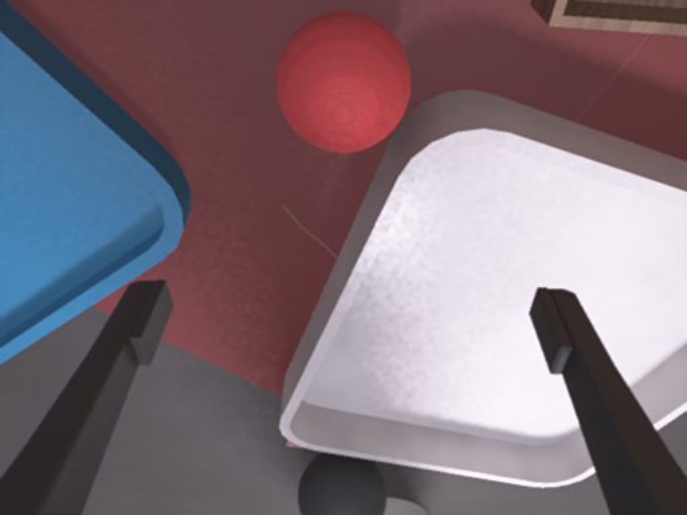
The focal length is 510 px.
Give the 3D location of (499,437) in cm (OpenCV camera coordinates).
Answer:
(10.0, 11.5, 32.4)

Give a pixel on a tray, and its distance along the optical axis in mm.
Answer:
(471,284), 231 mm

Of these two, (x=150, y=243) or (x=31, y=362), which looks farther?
(x=31, y=362)

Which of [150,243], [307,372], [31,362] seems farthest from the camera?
[31,362]

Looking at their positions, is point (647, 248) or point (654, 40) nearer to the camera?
point (654, 40)

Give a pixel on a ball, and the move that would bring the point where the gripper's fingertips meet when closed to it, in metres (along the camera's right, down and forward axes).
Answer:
(344, 81), offset (-0.001, -0.053, 0.032)

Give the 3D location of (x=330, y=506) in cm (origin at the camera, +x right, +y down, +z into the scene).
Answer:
(-0.7, 14.5, 29.5)

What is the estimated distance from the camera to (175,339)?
10.39 inches

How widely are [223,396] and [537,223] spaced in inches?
7.89

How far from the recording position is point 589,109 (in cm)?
17.7

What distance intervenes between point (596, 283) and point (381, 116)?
147 mm

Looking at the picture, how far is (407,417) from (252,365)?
0.330 feet

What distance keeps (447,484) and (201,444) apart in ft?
0.595

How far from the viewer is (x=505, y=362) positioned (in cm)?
27.0

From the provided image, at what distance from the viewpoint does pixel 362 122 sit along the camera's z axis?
13.8 cm

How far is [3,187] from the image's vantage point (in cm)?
19.7

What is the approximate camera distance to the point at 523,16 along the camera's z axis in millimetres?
157

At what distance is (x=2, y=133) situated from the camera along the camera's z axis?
181 mm

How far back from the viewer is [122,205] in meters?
0.202
